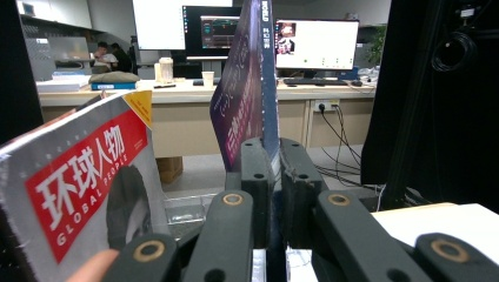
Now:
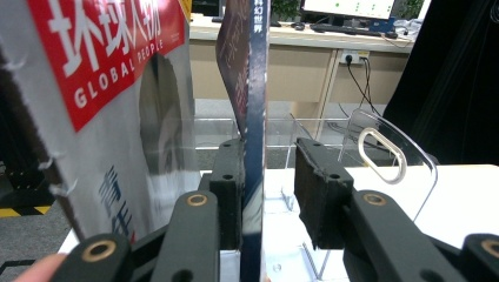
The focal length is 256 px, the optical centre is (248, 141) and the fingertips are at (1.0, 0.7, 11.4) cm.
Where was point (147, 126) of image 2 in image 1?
[114, 229]
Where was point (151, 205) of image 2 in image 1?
out of view
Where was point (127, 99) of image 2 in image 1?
[96, 218]
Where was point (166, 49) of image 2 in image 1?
[130, 159]
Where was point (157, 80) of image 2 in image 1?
[122, 187]
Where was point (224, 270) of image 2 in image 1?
out of view
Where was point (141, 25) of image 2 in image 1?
[107, 155]
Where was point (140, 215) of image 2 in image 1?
out of view
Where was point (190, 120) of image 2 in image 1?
[158, 201]
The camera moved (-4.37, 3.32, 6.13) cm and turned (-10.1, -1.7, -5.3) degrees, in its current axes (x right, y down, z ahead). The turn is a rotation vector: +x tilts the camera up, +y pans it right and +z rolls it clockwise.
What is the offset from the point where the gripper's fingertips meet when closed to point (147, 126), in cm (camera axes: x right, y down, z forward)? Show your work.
In image 1: (114, 229)
Lens distortion: small
Without the rotation = (114, 229) rotated by (10.1, 1.7, 5.3) degrees = (123, 169)
Parallax in y = 169 - 126 = 43 px
Pixels from centre = 169 - 141 = 28 px
Depth = (focal length · move down - pixels from centre · move ahead) / parallax = (256 · 3.32 - 28 · 6.13) / 43 = (849.92 - 171.64) / 43 = 678.28 / 43 = 15.8 cm
Right of the camera = (x - centre x) · depth / focal length = (147 - 248) · 15.8 / 256 = -6.2 cm
Down from the camera = (y - centre y) · depth / focal length = (126 - 141) · 15.8 / 256 = -0.9 cm
Offset = (right, down, depth) - fingertips = (-6.2, -0.9, 15.8) - (1.0, 0.7, 11.4) = (-7.2, -1.6, 4.4) cm
Between the fingers? no
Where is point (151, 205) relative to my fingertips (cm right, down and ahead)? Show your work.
In image 1: out of view, so can't triangulate
Estimated depth ≈ 15.2 cm
Right of the camera = (x - centre x) · depth / focal length = (151 - 248) · 15.2 / 256 = -5.8 cm
Down from the camera = (y - centre y) · depth / focal length = (205 - 141) · 15.2 / 256 = 3.8 cm
Offset = (right, down, depth) - fingertips = (-5.8, 3.8, 15.2) - (1.0, 0.7, 11.4) = (-6.8, 3.1, 3.8) cm
Between the fingers? no
